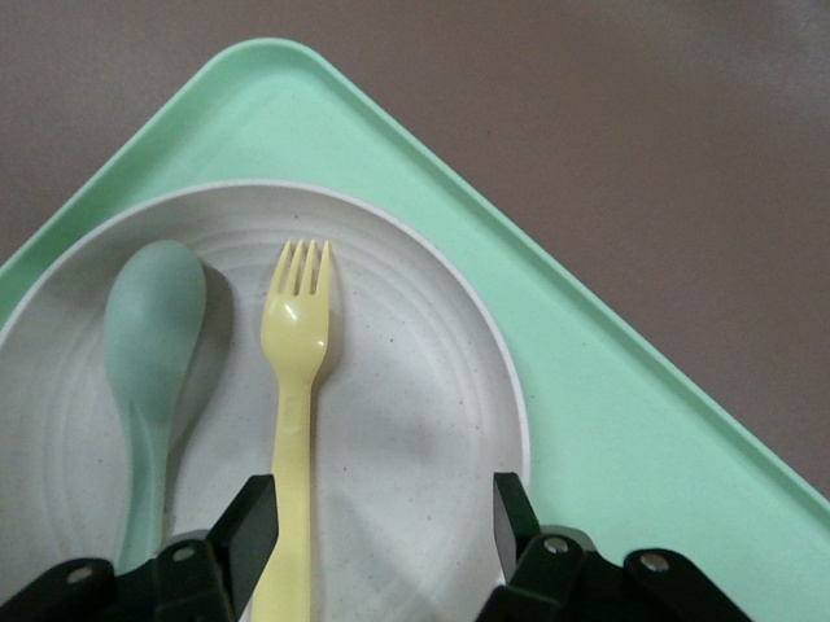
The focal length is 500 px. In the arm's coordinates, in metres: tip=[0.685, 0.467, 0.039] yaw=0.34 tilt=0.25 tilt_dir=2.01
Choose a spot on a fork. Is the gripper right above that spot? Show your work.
Fork: pixel (295, 314)
Spot straight below the gripper: (392, 476)
Gap right in the image ≈ -0.033 m
Gap up in the image ≈ 0.062 m
Image right, in the arm's axes = (cos(yaw), sin(yaw)) = (cos(0.34), sin(0.34)) = (0.943, 0.333)
Image up, in the arm's axes = (-sin(yaw), cos(yaw)) = (-0.333, 0.943)
Move = gap right × image right + gap up × image up = -0.033 × (0.943, 0.333) + 0.062 × (-0.333, 0.943) = (-0.052, 0.047) m
Target = tip + move = (0.685, 0.467) + (-0.052, 0.047) = (0.633, 0.514) m
Distance to move = √((-0.052)² + 0.047²) = 0.070 m
Lined up (within 0.02 m)? 0.070 ≥ 0.02, so no
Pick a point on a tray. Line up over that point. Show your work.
Tray: pixel (641, 463)
Spot straight below the gripper: (392, 476)
Gap right in the image ≈ 0.098 m
Gap up in the image ≈ 0.004 m
Image right, in the arm's axes = (cos(yaw), sin(yaw)) = (cos(0.34), sin(0.34)) = (0.943, 0.333)
Image up, in the arm's axes = (-sin(yaw), cos(yaw)) = (-0.333, 0.943)
Move = gap right × image right + gap up × image up = 0.098 × (0.943, 0.333) + 0.004 × (-0.333, 0.943) = (0.091, 0.036) m
Target = tip + move = (0.685, 0.467) + (0.091, 0.036) = (0.776, 0.503) m
Distance to move = √(0.091² + 0.036²) = 0.098 m
Lined up already (within 0.02 m)? 0.098 ≥ 0.02, so no
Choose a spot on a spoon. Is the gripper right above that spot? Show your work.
Spoon: pixel (153, 314)
Spot straight below the gripper: (392, 476)
Gap right in the image ≈ -0.076 m
Gap up in the image ≈ 0.060 m
Image right, in the arm's axes = (cos(yaw), sin(yaw)) = (cos(0.34), sin(0.34)) = (0.943, 0.333)
Image up, in the arm's axes = (-sin(yaw), cos(yaw)) = (-0.333, 0.943)
Move = gap right × image right + gap up × image up = -0.076 × (0.943, 0.333) + 0.060 × (-0.333, 0.943) = (-0.092, 0.031) m
Target = tip + move = (0.685, 0.467) + (-0.092, 0.031) = (0.593, 0.498) m
Distance to move = √((-0.092)² + 0.031²) = 0.097 m
Lined up (within 0.02 m)? 0.097 ≥ 0.02, so no
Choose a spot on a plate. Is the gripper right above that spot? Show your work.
Plate: pixel (419, 420)
Spot straight below the gripper: (392, 476)
Gap right in the image ≈ 0.011 m
Gap up in the image ≈ 0.022 m
Image right, in the arm's axes = (cos(yaw), sin(yaw)) = (cos(0.34), sin(0.34)) = (0.943, 0.333)
Image up, in the arm's axes = (-sin(yaw), cos(yaw)) = (-0.333, 0.943)
Move = gap right × image right + gap up × image up = 0.011 × (0.943, 0.333) + 0.022 × (-0.333, 0.943) = (0.003, 0.024) m
Target = tip + move = (0.685, 0.467) + (0.003, 0.024) = (0.688, 0.491) m
Distance to move = √(0.003² + 0.024²) = 0.024 m
Lined up (within 0.02 m)? 0.024 ≥ 0.02, so no
